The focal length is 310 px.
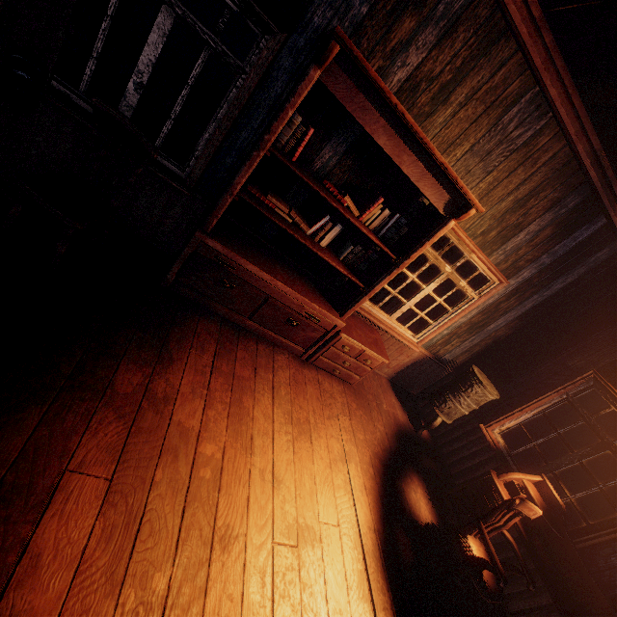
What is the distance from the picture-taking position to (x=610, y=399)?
379 centimetres

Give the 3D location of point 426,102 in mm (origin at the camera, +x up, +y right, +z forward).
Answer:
(1978, 1135, 2965)

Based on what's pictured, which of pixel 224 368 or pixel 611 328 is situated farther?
pixel 611 328

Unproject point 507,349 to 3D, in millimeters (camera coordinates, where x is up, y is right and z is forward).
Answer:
(-672, 3267, 5062)

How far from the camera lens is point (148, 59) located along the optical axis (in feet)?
8.52

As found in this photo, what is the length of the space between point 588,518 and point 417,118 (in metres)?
10.0

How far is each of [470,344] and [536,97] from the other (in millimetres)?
3512

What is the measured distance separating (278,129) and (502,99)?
2.28 m

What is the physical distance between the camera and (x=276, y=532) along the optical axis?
7.78 feet

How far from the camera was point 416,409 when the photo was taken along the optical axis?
5.57 metres

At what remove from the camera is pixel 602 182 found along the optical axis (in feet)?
11.7

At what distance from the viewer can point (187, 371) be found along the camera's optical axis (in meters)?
2.77

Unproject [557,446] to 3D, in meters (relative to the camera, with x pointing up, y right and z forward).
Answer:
(-4.74, 8.55, 10.58)

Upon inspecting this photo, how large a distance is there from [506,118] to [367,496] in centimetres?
415

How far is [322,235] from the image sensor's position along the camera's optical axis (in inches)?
139

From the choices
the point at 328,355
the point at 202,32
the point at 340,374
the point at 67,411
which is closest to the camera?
the point at 67,411

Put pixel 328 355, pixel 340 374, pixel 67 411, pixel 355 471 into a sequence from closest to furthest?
pixel 67 411
pixel 355 471
pixel 328 355
pixel 340 374

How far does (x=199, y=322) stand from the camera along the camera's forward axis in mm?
3271

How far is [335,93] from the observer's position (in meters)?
2.44

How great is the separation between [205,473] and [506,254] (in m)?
4.36

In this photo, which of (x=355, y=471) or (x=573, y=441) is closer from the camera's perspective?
(x=355, y=471)

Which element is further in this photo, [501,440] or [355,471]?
[501,440]

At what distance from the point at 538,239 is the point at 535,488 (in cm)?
316
